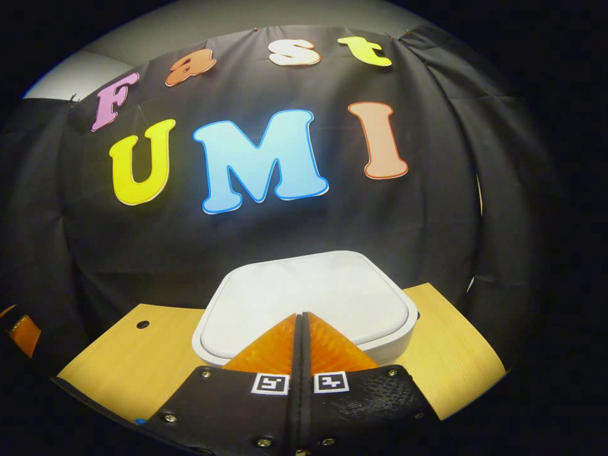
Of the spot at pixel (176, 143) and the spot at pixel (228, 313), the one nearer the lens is the spot at pixel (228, 313).
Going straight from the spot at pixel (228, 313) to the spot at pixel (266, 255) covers 37.1 centimetres.
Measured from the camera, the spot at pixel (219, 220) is 52.9 centimetres away.
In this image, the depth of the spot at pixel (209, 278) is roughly 56.1 centimetres.
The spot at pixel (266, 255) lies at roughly 55.9 centimetres from the camera.
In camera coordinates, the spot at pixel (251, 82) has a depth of 46.3 centimetres.
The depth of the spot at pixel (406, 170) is 55.0 centimetres.
